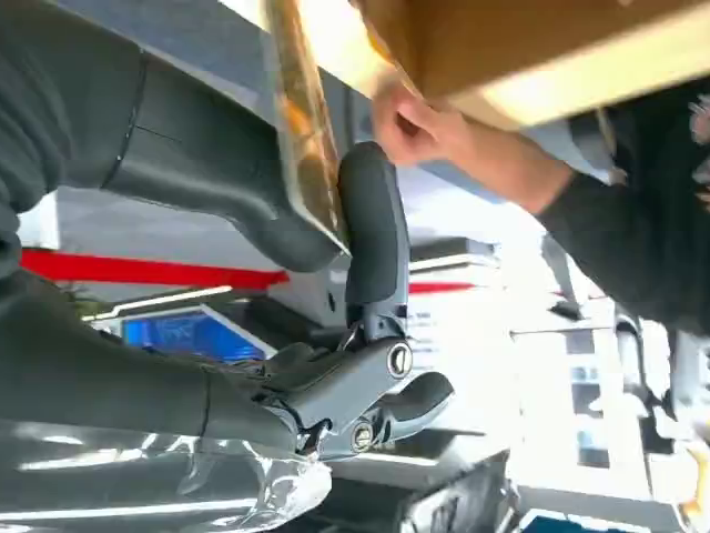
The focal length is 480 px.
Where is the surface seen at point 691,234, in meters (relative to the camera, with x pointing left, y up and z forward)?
(-0.482, 0.045, 0.685)

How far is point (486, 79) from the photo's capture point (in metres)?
0.23

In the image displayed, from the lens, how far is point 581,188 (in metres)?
0.68

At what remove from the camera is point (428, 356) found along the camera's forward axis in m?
5.35

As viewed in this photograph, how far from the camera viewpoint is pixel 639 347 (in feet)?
5.68

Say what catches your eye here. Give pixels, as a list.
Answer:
- thin card (307, 146)

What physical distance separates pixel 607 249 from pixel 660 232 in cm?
8.4

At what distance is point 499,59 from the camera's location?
227mm

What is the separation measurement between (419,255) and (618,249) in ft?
15.93

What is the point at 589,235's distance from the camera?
690 mm

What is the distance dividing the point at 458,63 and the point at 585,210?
516 millimetres

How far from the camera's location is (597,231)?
2.248 ft

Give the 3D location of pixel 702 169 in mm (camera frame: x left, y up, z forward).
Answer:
(-500, 140, 688)

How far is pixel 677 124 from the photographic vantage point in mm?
726
